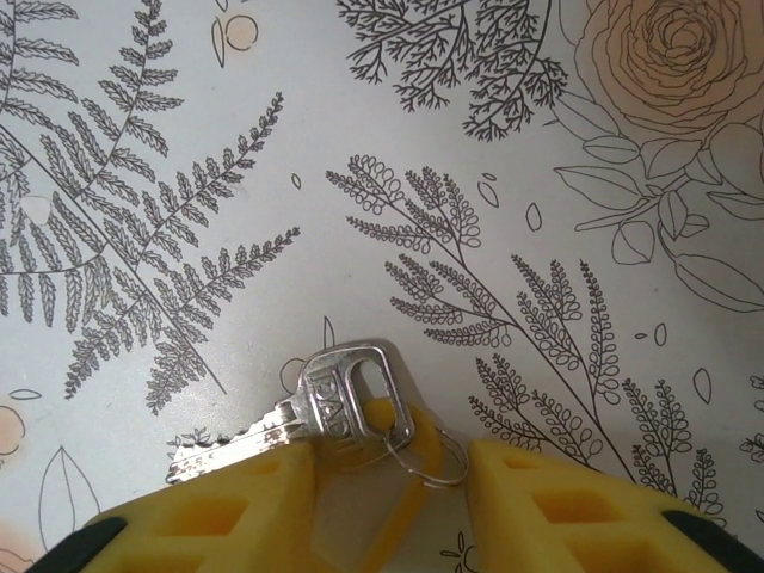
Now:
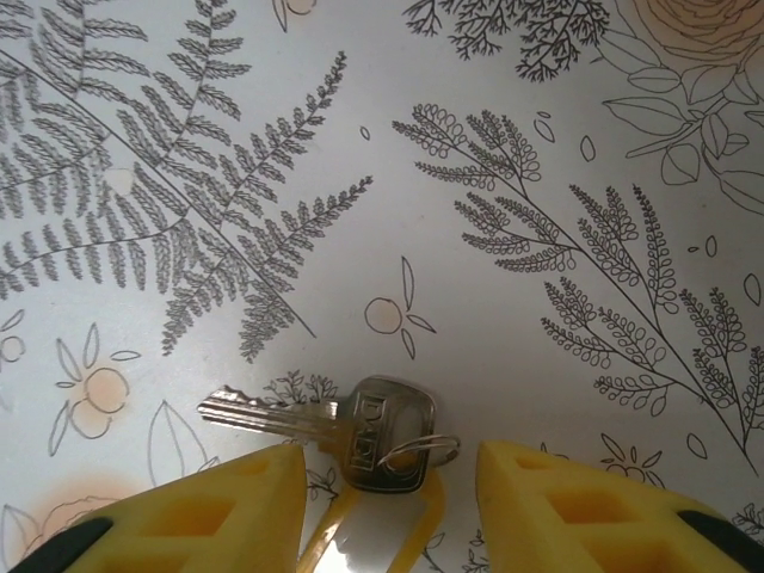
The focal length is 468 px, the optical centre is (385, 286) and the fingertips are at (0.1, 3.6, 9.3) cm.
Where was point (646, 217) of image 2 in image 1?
[592, 297]
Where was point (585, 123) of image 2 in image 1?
[533, 189]
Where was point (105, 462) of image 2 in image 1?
out of view
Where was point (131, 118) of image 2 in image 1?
[54, 145]
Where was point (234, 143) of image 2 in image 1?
[159, 180]
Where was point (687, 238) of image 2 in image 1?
[634, 323]
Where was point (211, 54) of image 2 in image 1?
[143, 84]
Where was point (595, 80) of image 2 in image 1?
[547, 144]
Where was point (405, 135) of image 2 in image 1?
[338, 186]
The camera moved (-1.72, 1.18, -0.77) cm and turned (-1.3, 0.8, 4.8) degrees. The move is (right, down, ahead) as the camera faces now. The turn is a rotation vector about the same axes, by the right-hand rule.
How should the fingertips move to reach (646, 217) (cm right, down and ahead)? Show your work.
In image 1: (592, 297)
Lens distortion: small
Corrected for the turn = (592, 297) rotated by (1.3, -0.8, -4.8) degrees = (584, 269)
Shift in x = 584 - 646 = -62 px
Pixels from centre = 584 - 385 = 199 px
Depth = (focal length * move right - pixels from centre * move ahead) / shift = (468 * (-1.72) - 199 * (-0.77)) / (-62) = (-804.96 - (-153.23)) / (-62) = -651.73 / (-62) = 10.5 cm
Right of the camera = (x - centre x) * depth / focal length = (646 - 385) * 10.5 / 468 = 5.9 cm
Down from the camera = (y - centre y) * depth / focal length = (217 - 286) * 10.5 / 468 = -1.5 cm
From the fingertips = (right, down, depth) - fingertips = (5.9, -1.5, 10.5) - (0.1, 3.6, 9.3) = (5.8, -5.1, 1.2) cm
Between the fingers? no
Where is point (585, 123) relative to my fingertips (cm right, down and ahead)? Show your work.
In image 1: (533, 189)
Lens distortion: small
Corrected for the turn = (533, 189) rotated by (1.3, -0.8, -4.8) degrees = (518, 167)
Shift in x = 518 - 585 = -67 px
Pixels from centre = 518 - 385 = 133 px
Depth = (focal length * move right - pixels from centre * move ahead) / shift = (468 * (-1.72) - 133 * (-0.77)) / (-67) = (-804.96 - (-102.41)) / (-67) = -702.55 / (-67) = 10.5 cm
Right of the camera = (x - centre x) * depth / focal length = (585 - 385) * 10.5 / 468 = 4.5 cm
Down from the camera = (y - centre y) * depth / focal length = (123 - 286) * 10.5 / 468 = -3.7 cm
From the fingertips = (right, down, depth) - fingertips = (4.5, -3.7, 10.5) - (0.1, 3.6, 9.3) = (4.4, -7.3, 1.2) cm
Between the fingers? no
